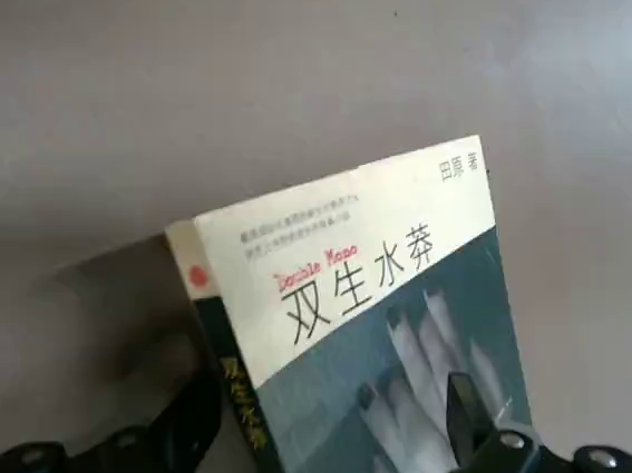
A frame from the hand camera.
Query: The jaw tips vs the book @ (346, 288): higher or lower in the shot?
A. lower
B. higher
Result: A.
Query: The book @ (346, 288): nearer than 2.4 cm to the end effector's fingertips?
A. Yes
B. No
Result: B.
